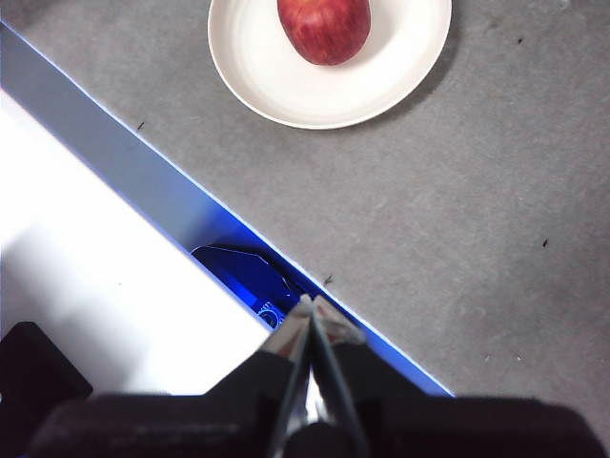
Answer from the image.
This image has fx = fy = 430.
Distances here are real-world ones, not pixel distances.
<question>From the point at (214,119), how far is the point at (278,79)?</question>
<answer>~6.6 cm.</answer>
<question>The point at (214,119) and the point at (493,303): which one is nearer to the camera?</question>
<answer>The point at (493,303).</answer>
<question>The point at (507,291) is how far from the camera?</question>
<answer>~31.5 cm.</answer>
